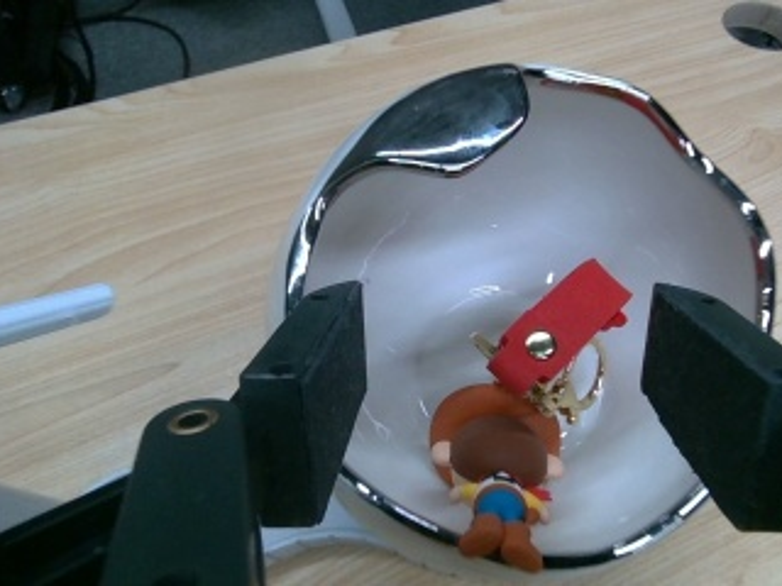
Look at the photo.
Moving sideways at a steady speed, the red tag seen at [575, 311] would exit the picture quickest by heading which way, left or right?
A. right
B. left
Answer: A.
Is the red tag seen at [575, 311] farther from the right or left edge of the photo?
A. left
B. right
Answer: A.
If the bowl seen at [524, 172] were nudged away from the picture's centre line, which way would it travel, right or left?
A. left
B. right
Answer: B.
